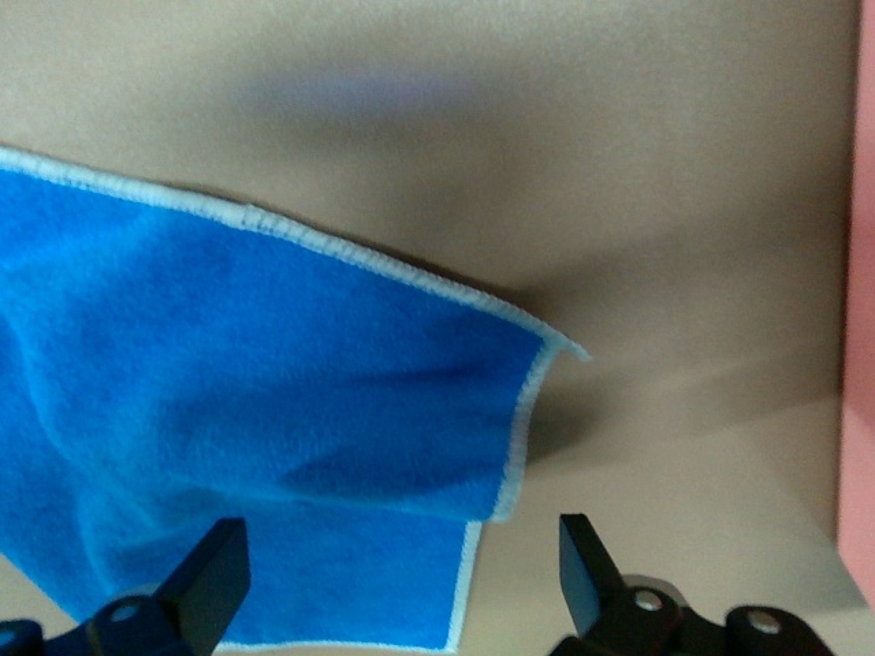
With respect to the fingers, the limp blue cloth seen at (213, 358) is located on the left.
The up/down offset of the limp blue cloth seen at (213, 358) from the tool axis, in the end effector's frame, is fifty millimetres up.
